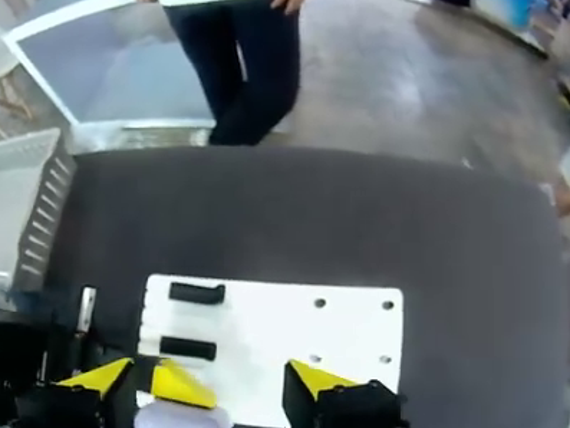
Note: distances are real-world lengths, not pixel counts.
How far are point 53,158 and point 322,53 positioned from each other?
1.572 metres

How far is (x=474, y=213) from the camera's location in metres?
0.376

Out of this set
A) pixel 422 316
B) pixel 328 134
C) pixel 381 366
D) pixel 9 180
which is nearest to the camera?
pixel 381 366

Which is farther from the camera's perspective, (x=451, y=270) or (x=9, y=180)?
(x=9, y=180)

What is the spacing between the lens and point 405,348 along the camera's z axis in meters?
0.305

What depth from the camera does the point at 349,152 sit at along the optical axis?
1.331 ft

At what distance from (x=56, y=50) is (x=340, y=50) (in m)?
1.492

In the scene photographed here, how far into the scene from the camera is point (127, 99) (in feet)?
4.640

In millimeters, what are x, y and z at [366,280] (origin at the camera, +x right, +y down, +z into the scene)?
(96, 73, 335)

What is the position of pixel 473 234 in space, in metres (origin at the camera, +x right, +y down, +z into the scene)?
(0.263, 0.018, 0.363)

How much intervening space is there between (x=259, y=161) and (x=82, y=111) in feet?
4.904

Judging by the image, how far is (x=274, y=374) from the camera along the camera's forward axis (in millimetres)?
287

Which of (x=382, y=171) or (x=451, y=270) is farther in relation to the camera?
(x=382, y=171)

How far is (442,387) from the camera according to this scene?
0.934 ft

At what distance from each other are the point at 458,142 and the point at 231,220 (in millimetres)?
1409

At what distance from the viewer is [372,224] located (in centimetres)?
36.3

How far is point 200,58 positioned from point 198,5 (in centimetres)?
18.7

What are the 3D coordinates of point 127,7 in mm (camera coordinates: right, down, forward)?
(-1068, -1653, 1711)

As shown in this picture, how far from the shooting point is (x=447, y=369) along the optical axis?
293 millimetres

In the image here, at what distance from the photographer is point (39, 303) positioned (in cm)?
30.0

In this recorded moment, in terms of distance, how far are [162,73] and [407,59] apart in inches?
55.85

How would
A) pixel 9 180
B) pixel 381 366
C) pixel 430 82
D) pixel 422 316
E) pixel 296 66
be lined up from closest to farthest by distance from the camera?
pixel 381 366 < pixel 422 316 < pixel 9 180 < pixel 296 66 < pixel 430 82

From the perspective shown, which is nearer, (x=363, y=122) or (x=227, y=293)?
(x=227, y=293)
